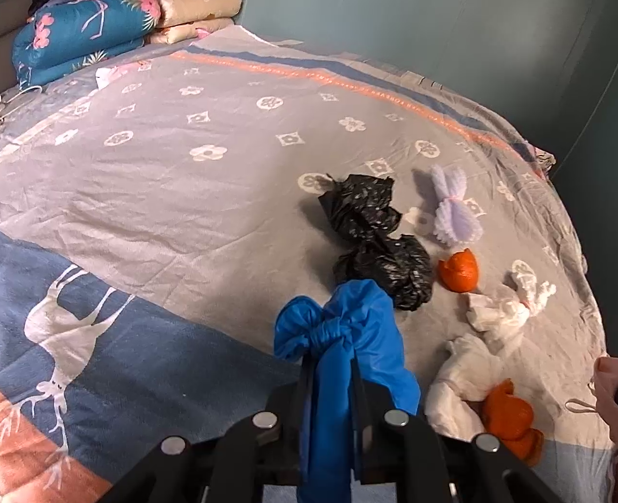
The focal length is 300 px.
distance from the point at (388, 120) to the bed at (182, 178)? Reply in plain English.

Around 15.2 inches, point to point.

How far is the point at (299, 321) away from the point at (145, 228)? Reply in plain English.

About 8.0 inches.

Tell me how far into the scene the bed at (182, 178) sits, measured from the camera. Reply in plain English.

12.3 inches, roughly.

Distance of the point at (511, 157) from the lens? Reply in plain English.

Maybe 20.4 inches.

What is the distance between the camera and the point at (193, 393)? Reply in plain English.

The camera is 6.3 inches from the point at (193, 393).

Depth ordering question: the point at (388, 120) in front of the point at (145, 228) relative to the camera?

no

Measure the straight-line distance from the point at (511, 157) to the point at (245, 38). Reply in plain English.

About 33.1 inches, straight-line.

hey which is further back, the point at (513, 408) or the point at (245, 38)
Reply in plain English.

The point at (245, 38), it's more distant.

